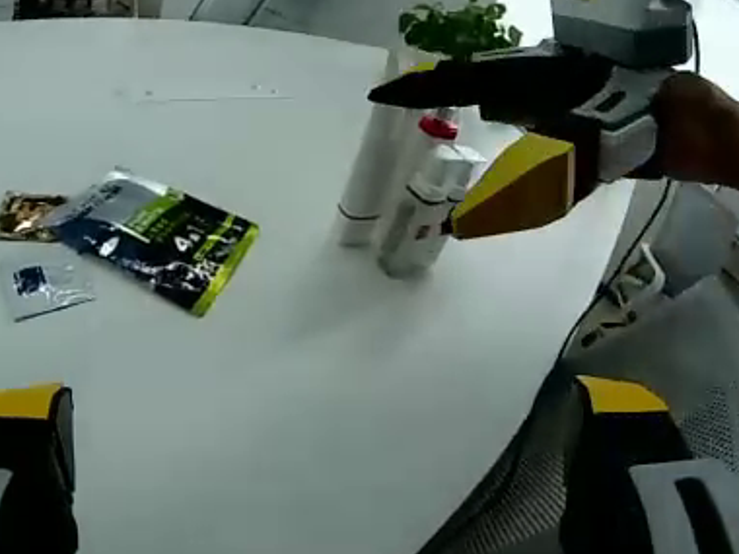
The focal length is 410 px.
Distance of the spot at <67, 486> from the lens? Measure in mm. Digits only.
66
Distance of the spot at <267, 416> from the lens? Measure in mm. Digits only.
234
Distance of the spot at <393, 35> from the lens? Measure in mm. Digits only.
2620
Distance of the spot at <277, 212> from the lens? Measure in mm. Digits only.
391
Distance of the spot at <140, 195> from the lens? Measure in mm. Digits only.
323
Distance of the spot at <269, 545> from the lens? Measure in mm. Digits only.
176
